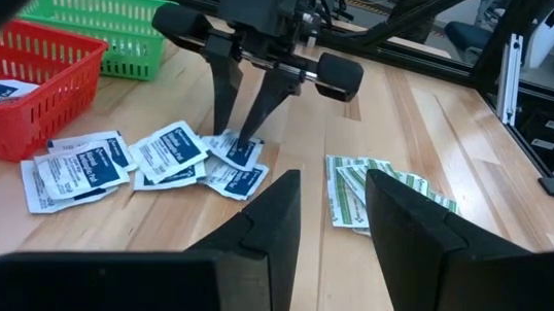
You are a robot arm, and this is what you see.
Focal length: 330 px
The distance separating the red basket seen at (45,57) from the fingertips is 0.308 meters.
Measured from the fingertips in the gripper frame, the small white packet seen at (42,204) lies 0.177 meters to the left, 0.061 meters down and 0.083 meters forward.
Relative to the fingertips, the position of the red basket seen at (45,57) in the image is higher.
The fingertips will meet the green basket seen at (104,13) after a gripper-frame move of 0.244 meters to the left, 0.050 meters up and 0.308 meters forward.
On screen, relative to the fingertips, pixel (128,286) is lower.
